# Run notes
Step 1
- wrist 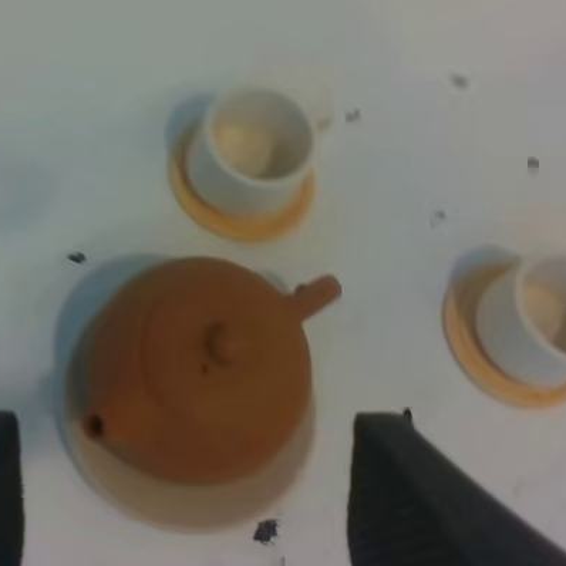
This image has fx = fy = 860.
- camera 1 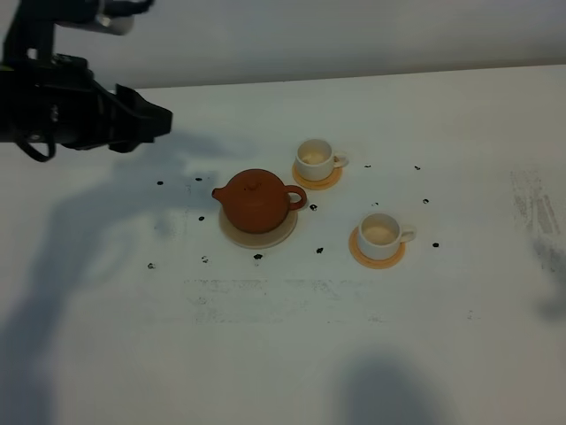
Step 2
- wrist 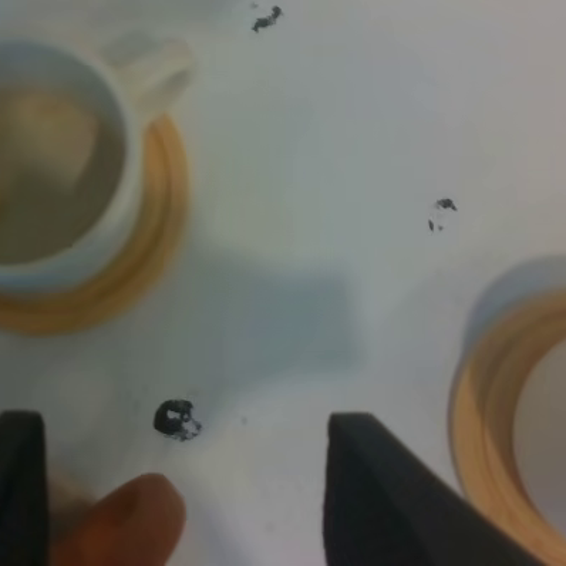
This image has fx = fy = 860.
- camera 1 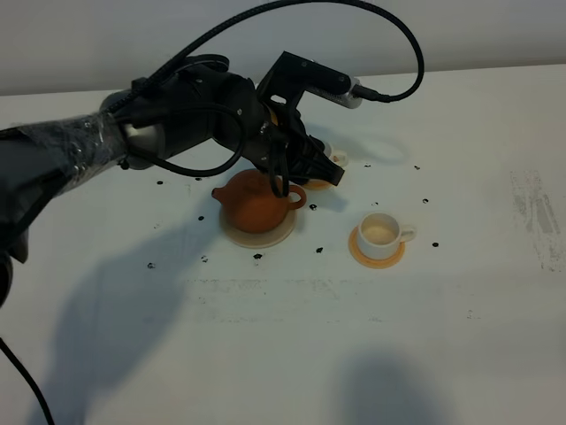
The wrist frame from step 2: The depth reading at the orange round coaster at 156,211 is 22 cm.
